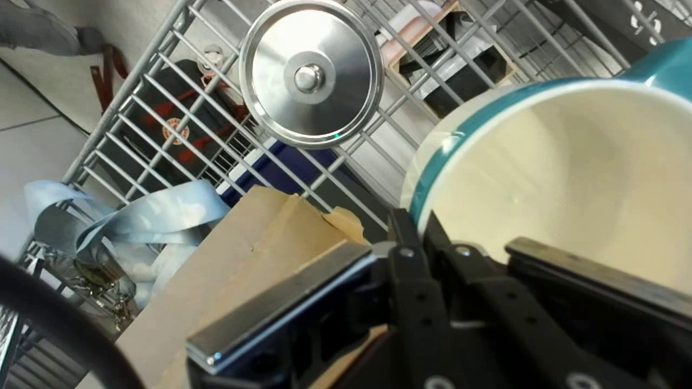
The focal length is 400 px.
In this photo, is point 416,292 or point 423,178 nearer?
point 416,292

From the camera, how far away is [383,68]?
10.46 inches

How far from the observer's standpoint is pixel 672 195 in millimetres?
177

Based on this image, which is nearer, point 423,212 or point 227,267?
point 423,212

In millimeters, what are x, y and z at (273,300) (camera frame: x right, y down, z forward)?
(-19, 27, 100)

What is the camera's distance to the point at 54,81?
42.58 inches

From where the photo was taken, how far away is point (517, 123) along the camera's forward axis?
0.644ft

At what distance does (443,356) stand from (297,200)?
24.0 centimetres

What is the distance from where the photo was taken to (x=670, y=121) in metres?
0.154

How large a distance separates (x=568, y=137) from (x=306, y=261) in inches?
6.77

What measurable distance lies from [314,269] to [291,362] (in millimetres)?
31

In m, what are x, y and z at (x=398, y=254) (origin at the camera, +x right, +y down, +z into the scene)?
(0.016, 0.019, 0.126)

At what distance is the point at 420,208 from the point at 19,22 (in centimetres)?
102.9

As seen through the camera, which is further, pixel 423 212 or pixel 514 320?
pixel 423 212

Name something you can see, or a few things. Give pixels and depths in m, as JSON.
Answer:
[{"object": "steel lid", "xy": [312, 78], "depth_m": 0.266}]

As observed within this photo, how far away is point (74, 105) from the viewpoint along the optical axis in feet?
3.610

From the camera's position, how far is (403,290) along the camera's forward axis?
0.324 feet

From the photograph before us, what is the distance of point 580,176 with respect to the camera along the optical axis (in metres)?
0.205
